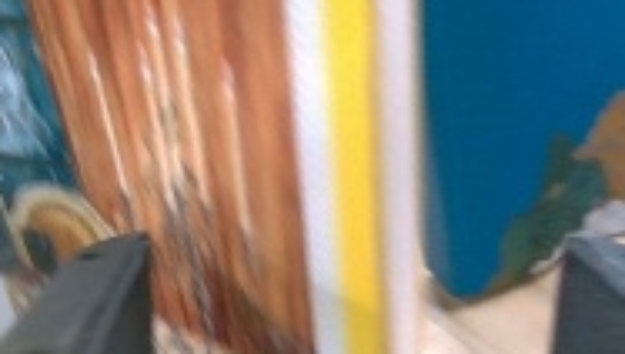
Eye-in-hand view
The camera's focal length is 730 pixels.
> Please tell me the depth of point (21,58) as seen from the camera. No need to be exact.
About 4 in.
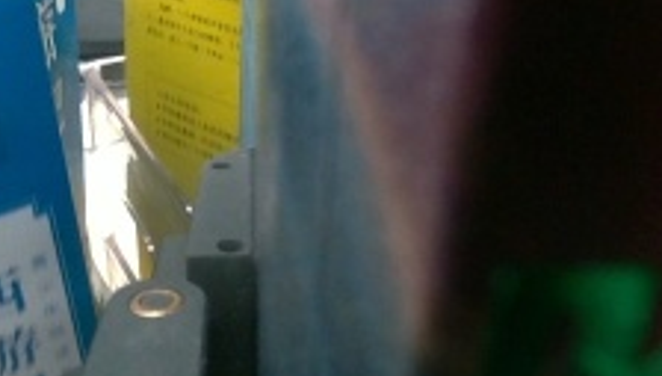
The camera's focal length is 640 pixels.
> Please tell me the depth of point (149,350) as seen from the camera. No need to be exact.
About 3 in.
